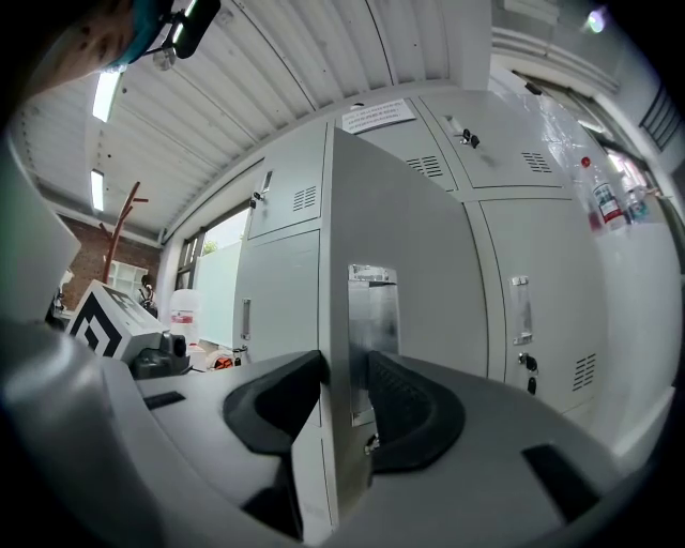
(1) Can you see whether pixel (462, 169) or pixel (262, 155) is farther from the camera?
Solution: Pixel (262, 155)
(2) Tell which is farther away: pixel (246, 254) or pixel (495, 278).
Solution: Pixel (246, 254)
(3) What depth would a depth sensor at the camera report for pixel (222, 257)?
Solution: 185.8 cm
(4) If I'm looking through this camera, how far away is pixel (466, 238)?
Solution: 21.3 cm
